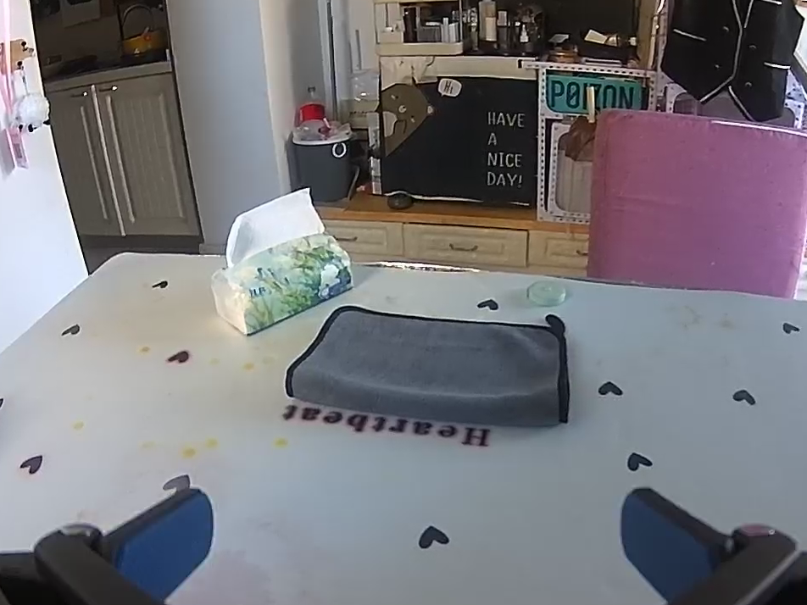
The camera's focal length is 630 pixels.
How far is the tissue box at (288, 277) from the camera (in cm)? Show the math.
Real size ~ 19.1 cm
Opposite edges: (217, 310), (345, 252)
Size in pixels = sqrt((345 - 217)**2 + (310 - 252)**2) = 141 px
Depth = focal length * real size / size in pixels = 630 * 19.1 / 141 = 85.3 cm
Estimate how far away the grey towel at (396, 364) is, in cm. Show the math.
Real size ~ 30.0 cm
Opposite edges: (296, 360), (567, 372)
Size in pixels = sqrt((567 - 296)**2 + (372 - 360)**2) = 271 px
Depth = focal length * real size / size in pixels = 630 * 30.0 / 271 = 69.7 cm
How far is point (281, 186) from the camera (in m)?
2.512
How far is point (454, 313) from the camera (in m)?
0.833
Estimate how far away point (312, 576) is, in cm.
49.2
